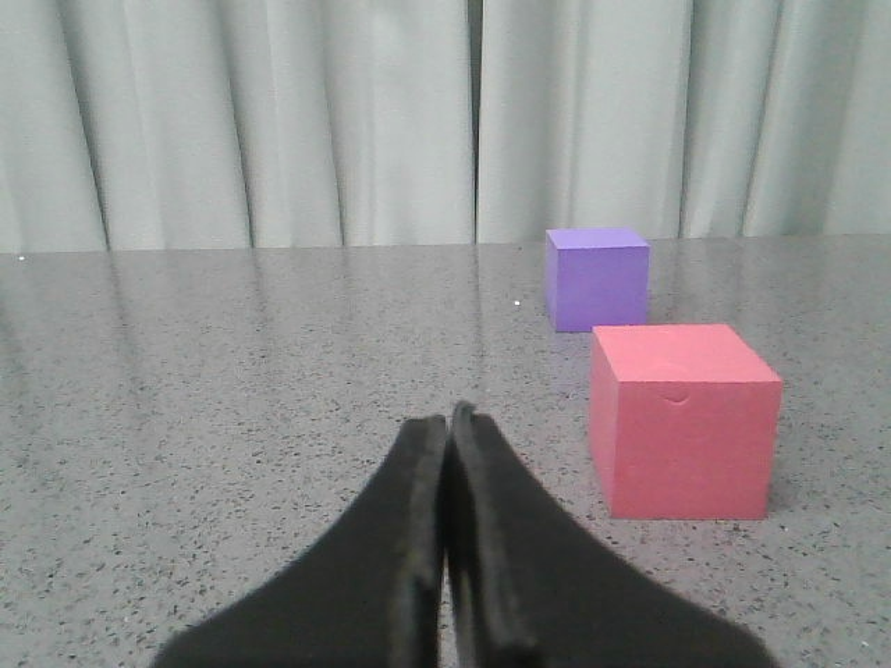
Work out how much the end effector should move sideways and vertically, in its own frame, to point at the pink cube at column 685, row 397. The gripper should go 3.6 inches to the right and 2.0 inches down.
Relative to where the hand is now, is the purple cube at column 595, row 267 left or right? Easy: right.
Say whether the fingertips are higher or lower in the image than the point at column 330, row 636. The fingertips are higher in the image.
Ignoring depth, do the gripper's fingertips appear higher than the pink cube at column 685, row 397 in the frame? No.
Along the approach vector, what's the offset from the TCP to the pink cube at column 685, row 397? Roughly 5.1 inches ahead of the tips.
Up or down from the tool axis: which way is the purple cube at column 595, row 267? You'd move down.
